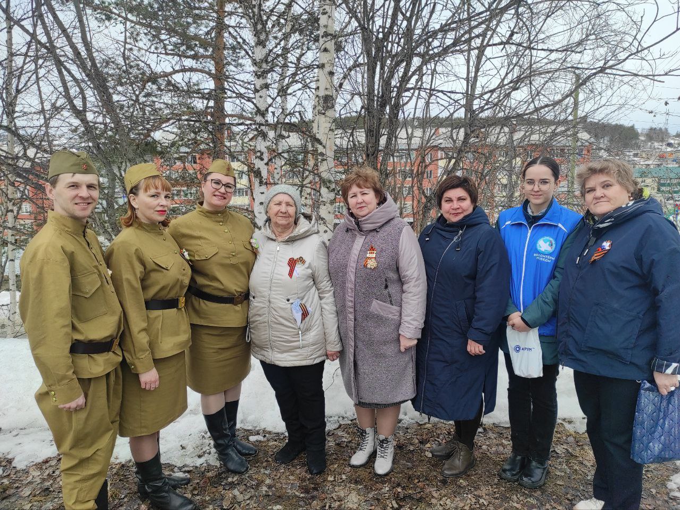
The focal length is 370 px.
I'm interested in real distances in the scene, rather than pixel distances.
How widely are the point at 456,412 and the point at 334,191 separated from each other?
7.73ft

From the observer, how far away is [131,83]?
5.69 m

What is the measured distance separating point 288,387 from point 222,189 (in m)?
1.54

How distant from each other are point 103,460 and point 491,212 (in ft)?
23.2

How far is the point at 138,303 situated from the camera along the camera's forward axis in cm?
215

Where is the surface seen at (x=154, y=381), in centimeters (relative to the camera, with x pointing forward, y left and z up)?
(221, 111, -76)

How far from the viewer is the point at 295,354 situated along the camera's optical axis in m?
2.61

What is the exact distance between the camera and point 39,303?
176 cm

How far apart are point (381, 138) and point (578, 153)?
4772 mm

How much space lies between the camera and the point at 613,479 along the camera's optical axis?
2.14 meters

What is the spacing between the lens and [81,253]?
195cm

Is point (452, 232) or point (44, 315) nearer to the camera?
point (44, 315)

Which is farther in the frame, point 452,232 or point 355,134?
point 355,134

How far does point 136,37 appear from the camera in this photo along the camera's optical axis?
6010 mm

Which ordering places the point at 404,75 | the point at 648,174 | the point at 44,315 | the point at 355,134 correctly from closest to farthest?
1. the point at 44,315
2. the point at 404,75
3. the point at 355,134
4. the point at 648,174

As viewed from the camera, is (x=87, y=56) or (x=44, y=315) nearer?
(x=44, y=315)

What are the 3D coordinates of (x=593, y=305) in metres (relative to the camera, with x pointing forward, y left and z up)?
(2.04, -1.40, -0.28)

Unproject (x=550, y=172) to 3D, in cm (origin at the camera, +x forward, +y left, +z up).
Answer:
(238, -135, 53)

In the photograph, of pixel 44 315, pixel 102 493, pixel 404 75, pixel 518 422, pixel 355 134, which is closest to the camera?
pixel 44 315

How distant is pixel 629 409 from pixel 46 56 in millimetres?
8390

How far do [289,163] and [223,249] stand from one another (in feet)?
10.2

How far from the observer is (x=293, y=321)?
8.46ft

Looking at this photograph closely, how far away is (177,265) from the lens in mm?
2360
